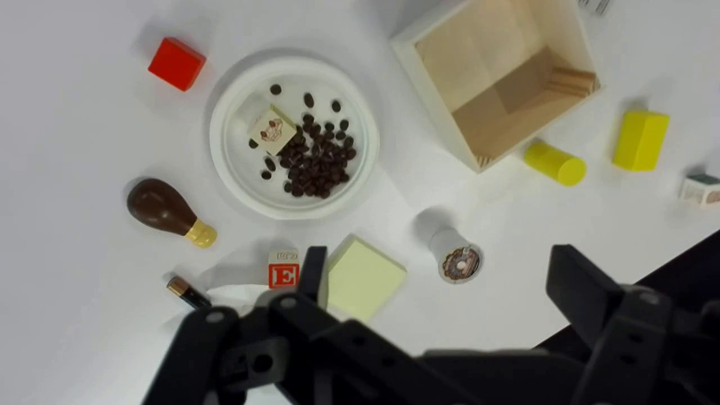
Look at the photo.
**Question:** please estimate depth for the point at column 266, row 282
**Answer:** ~438 millimetres

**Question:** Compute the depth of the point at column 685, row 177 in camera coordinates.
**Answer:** ~483 millimetres

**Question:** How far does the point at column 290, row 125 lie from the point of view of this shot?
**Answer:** ~347 millimetres

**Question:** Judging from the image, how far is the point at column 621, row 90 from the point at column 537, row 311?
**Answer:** ~279 millimetres

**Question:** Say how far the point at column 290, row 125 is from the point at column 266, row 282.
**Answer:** ~180 millimetres

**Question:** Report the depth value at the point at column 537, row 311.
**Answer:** ~531 millimetres

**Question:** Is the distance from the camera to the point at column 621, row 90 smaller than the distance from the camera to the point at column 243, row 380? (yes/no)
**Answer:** no

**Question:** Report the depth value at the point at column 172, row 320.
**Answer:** ~436 millimetres

